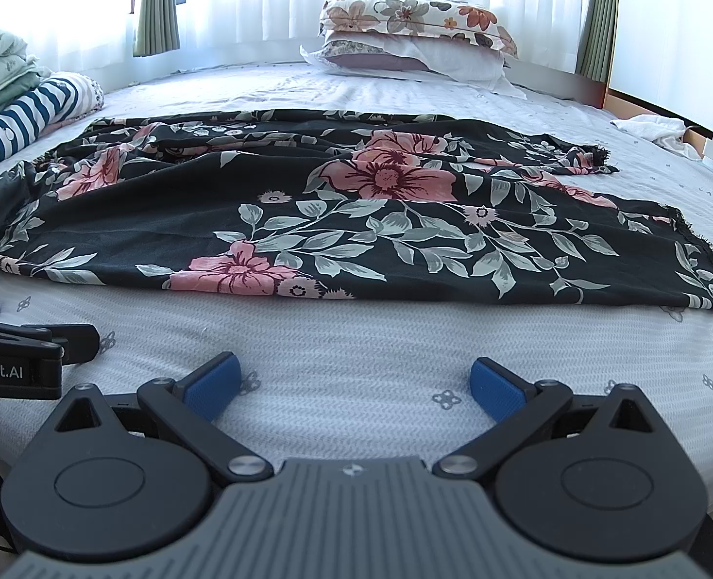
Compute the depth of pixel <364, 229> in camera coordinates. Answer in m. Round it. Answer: 0.23 metres, roughly.
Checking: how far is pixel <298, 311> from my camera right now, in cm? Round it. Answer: Around 17 centimetres.
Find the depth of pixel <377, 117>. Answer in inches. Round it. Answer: Estimated at 19 inches.
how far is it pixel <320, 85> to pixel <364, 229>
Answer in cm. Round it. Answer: Around 80 centimetres.
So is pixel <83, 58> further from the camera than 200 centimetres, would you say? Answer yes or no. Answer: No.
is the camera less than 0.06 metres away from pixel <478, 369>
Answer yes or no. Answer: No.
